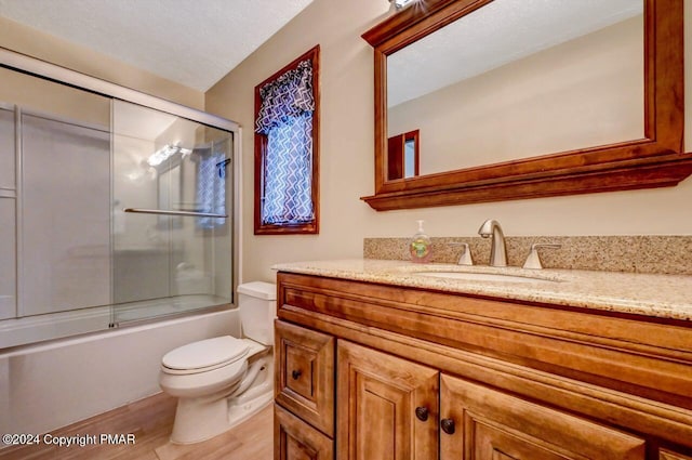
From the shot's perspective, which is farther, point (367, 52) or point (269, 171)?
point (269, 171)

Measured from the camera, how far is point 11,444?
1.42 meters

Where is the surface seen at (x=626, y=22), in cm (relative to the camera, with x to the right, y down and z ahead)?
(80, -60, 84)

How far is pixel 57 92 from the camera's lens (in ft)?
6.84

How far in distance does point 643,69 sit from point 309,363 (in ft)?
4.26

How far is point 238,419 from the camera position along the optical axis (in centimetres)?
160

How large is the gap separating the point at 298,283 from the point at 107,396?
1.61m

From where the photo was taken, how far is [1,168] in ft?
6.51

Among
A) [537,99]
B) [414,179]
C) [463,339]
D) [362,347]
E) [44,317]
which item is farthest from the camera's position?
[44,317]

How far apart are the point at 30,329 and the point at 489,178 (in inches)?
117

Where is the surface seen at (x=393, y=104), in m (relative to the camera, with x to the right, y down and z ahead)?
(0.22, -0.58, 1.35)

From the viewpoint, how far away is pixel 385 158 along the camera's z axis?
1.37m

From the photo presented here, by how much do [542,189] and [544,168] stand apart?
0.07m

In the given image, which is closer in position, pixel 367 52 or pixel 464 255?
pixel 464 255

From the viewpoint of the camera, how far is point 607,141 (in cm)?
86

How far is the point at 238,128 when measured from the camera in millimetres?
2377

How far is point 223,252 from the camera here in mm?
2461

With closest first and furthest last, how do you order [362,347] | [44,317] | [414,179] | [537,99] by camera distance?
[362,347] < [537,99] < [414,179] < [44,317]

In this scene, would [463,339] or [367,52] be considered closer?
[463,339]

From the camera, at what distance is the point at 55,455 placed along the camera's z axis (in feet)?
4.44

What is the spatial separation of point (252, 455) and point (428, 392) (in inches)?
46.2

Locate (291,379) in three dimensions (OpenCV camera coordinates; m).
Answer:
(-0.19, 0.52, 1.02)

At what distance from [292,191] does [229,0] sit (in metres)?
1.17
